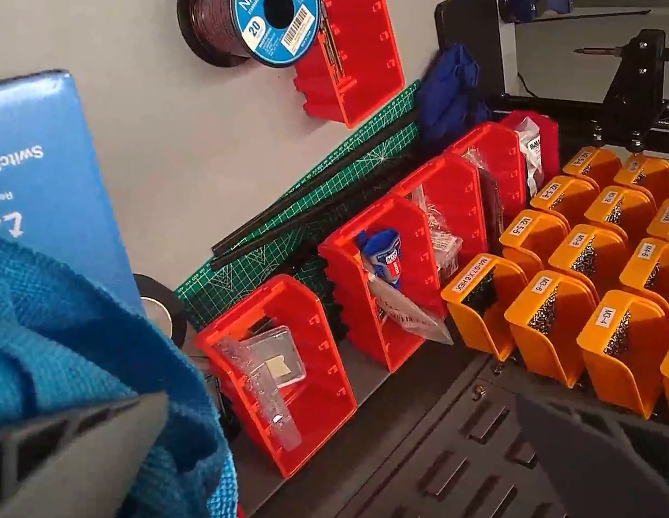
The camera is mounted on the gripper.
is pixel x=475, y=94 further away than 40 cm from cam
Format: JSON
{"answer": true}

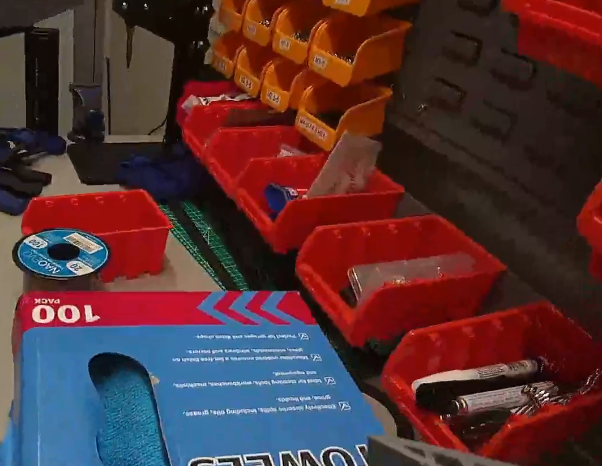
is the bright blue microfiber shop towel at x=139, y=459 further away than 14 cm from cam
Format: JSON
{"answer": true}

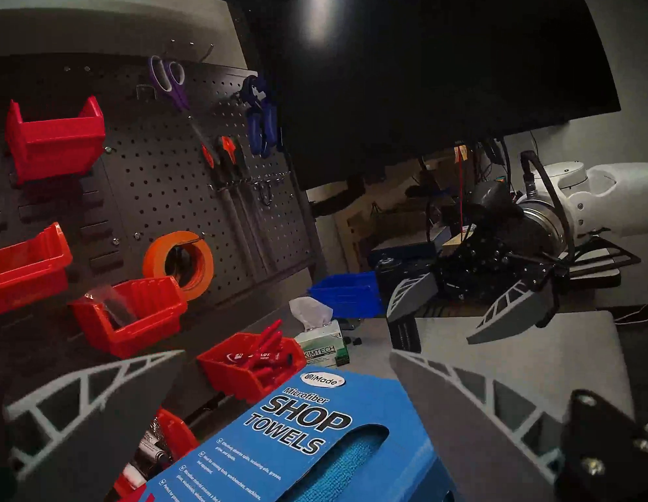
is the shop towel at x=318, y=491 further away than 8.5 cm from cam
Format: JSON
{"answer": true}

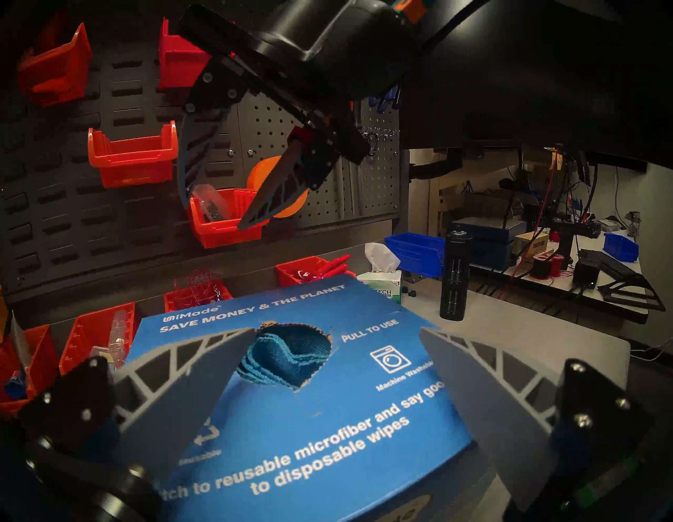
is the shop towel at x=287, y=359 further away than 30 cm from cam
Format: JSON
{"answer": false}

